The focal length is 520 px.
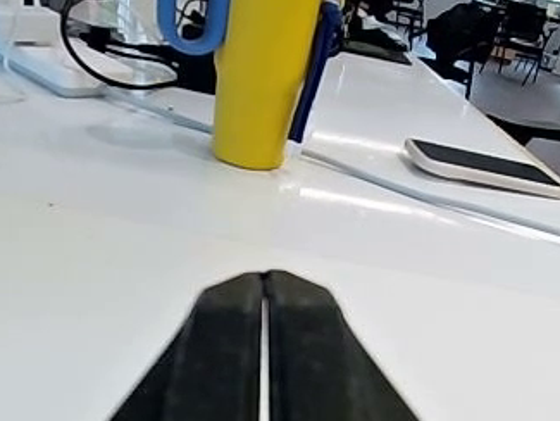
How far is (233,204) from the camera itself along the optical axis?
39.5 cm

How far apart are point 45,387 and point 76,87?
0.422m

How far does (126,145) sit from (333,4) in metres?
0.207

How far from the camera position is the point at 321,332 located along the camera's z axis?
7.3cm

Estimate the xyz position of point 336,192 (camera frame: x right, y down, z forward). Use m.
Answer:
(0.049, -0.015, 0.461)

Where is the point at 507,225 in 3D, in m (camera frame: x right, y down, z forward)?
(0.195, 0.014, 0.465)

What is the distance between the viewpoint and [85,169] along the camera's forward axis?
15.64 inches

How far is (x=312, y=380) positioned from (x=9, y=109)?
1.655 feet

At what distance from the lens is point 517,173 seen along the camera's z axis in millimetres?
574

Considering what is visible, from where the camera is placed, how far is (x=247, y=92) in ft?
1.438

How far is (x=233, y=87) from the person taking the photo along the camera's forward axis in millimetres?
441

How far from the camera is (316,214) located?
1.342 ft

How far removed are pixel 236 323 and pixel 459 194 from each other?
475 mm

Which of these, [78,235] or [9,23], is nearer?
[78,235]

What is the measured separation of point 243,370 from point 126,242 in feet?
0.860

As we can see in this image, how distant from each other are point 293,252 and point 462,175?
0.274 metres

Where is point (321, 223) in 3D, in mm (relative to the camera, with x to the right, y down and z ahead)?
(31, 10, 394)

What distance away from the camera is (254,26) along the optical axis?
0.418 meters

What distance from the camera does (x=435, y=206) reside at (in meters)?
0.476
